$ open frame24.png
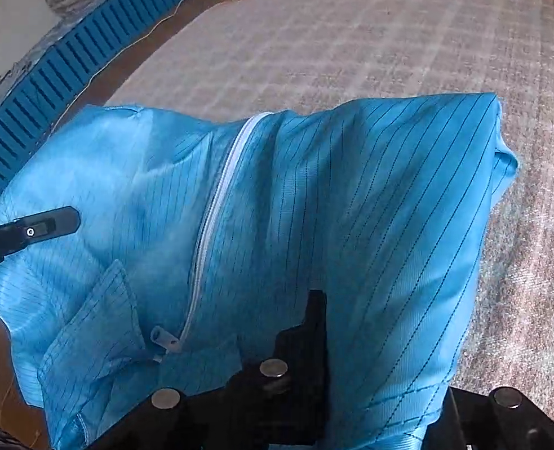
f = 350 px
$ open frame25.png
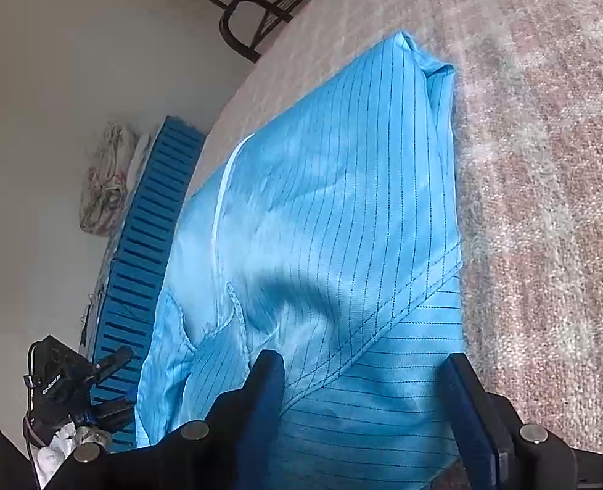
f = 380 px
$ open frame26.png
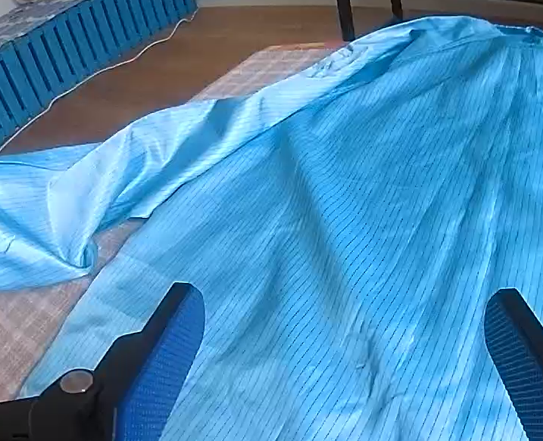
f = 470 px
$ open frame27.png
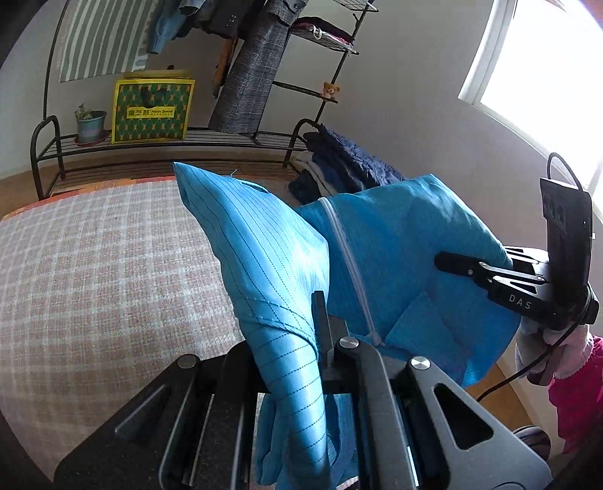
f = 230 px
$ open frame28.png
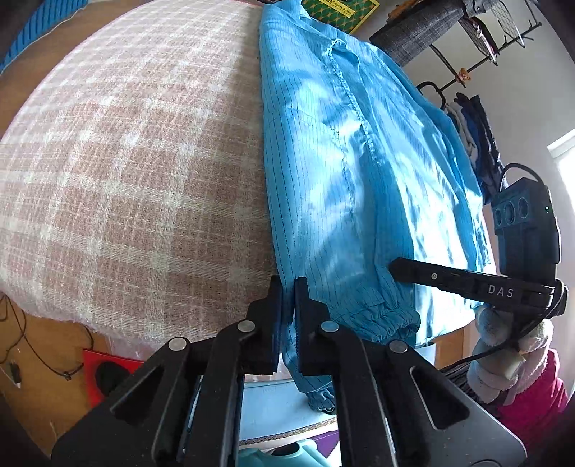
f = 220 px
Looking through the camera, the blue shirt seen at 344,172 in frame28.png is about 192 millimeters away.
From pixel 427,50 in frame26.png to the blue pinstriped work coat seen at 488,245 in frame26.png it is 314 millimeters.
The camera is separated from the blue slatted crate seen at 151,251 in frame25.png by 1812 millimeters.
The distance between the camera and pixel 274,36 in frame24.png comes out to 378 millimeters.
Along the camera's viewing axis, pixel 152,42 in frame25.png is 1581 millimeters out.
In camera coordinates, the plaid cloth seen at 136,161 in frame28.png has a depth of 127 millimeters.
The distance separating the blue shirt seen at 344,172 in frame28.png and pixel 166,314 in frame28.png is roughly 179 millimeters.
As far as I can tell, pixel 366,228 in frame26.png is 334 millimeters from the camera.
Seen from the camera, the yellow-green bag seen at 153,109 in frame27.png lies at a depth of 668 millimeters.
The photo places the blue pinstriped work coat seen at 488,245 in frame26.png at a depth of 286 millimeters.
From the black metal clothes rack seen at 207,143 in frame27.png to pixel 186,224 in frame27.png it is 702 millimeters.
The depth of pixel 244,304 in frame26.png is 321 millimeters.
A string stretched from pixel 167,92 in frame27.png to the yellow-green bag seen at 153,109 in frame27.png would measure 88 millimeters.
